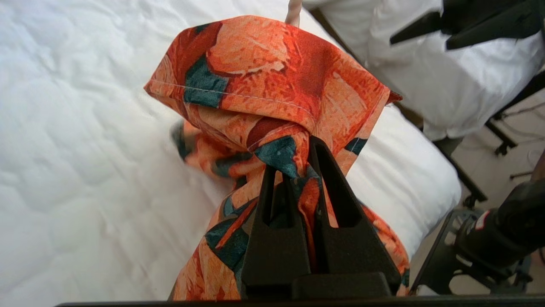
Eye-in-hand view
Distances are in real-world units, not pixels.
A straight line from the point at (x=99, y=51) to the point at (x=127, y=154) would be 8.5 inches long.
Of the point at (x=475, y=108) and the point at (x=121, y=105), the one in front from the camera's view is the point at (x=121, y=105).
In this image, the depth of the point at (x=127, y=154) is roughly 16.5 inches.
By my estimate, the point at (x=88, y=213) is 14.3 inches from the camera.
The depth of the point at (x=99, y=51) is 19.3 inches.
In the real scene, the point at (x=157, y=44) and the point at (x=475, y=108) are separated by 44.5 inches, point to point.
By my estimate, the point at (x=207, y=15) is 23.2 inches from the camera.
